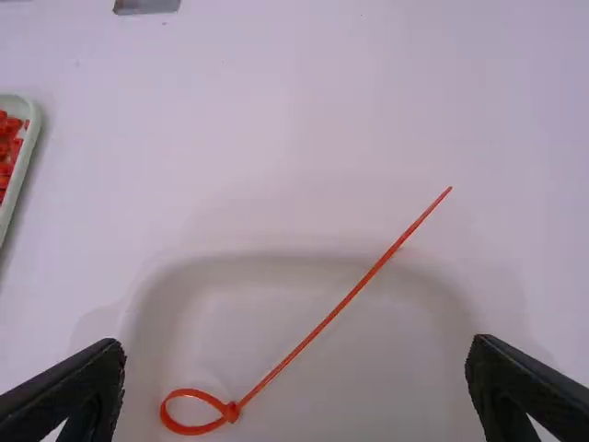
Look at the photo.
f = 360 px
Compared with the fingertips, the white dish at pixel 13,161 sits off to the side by 216 millimeters to the left.
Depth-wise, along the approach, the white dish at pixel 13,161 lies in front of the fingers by 194 millimeters.
